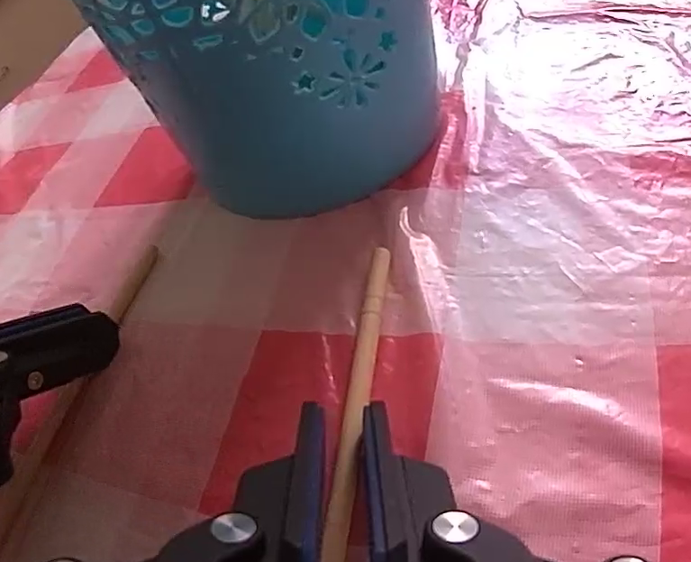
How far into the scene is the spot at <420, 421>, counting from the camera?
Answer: 12.9 cm
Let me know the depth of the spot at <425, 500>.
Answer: 9.0 cm
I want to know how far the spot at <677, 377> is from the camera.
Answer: 11.6 cm
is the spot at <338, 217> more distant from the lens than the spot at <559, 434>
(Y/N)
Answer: Y
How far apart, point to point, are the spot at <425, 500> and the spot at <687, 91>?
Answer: 18.5 cm
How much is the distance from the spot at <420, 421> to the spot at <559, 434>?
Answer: 3.4 cm
